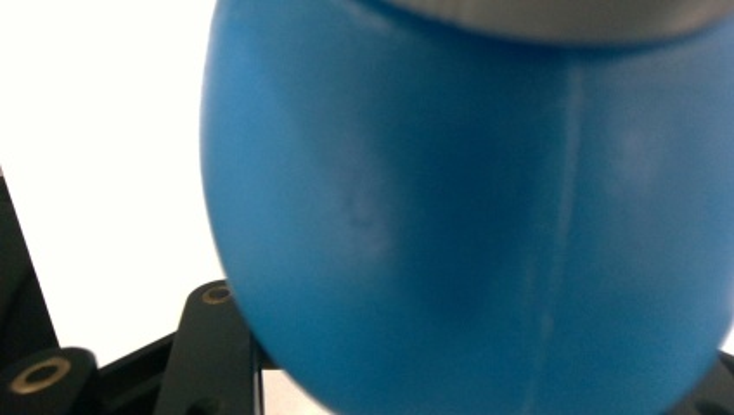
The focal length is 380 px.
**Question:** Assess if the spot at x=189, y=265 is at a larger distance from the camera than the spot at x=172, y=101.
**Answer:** no

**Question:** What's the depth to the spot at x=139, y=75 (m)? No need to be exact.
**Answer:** 0.24 meters

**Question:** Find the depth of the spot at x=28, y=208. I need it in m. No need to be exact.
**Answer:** 0.20 meters

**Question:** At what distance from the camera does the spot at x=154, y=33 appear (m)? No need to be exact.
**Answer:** 0.26 meters

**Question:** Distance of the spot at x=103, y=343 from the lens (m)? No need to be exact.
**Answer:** 0.18 meters

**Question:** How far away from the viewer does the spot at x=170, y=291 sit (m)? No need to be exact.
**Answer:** 0.19 meters

